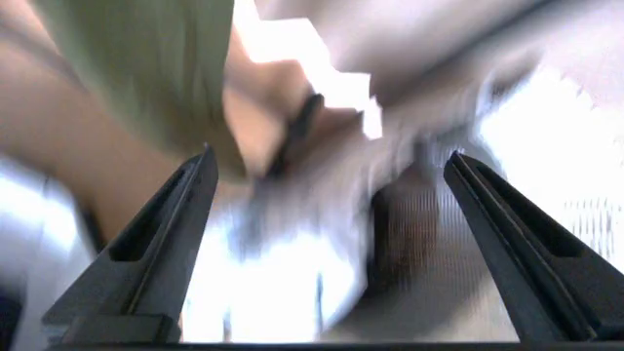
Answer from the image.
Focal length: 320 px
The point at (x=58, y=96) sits 546 mm from the camera.
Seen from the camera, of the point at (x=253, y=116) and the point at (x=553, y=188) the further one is the point at (x=253, y=116).
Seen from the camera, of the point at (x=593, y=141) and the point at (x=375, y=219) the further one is the point at (x=375, y=219).
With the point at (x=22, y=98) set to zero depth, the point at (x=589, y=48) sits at -133 mm.
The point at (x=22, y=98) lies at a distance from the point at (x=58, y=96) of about 51 mm.
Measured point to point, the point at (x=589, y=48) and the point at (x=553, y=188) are 213 mm apart.
